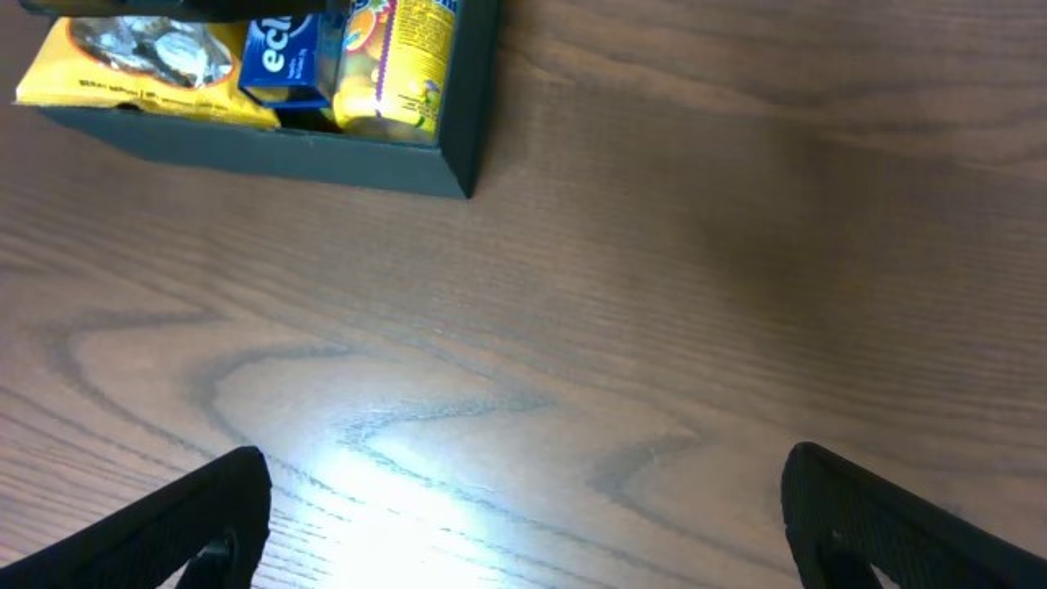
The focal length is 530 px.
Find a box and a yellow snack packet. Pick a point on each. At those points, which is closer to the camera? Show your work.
Box: at (434, 169), depth: about 25.5 cm
Yellow snack packet: at (398, 30), depth: about 22.9 cm
Comparison: 22.9 < 25.5
Answer: yellow snack packet
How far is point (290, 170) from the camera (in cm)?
29.8
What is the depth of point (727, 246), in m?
0.291
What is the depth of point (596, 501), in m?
0.279
